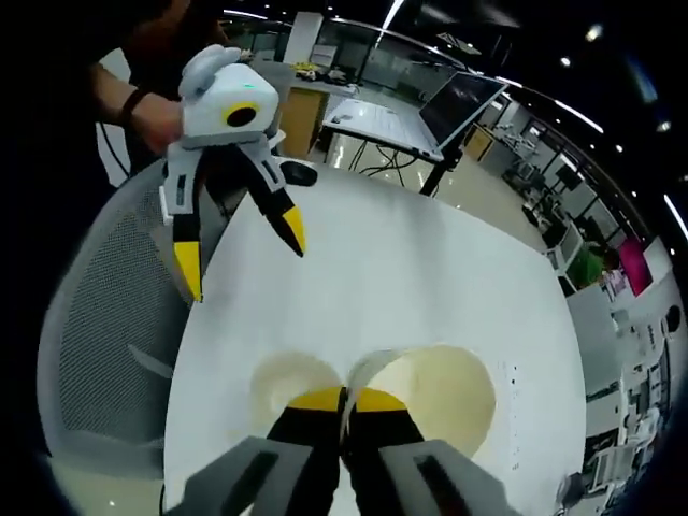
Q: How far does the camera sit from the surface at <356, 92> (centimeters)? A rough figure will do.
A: 141 centimeters.
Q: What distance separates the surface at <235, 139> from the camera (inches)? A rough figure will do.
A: 6 inches.
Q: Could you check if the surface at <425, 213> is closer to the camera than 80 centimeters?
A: Yes.
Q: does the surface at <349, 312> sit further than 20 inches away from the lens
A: No.
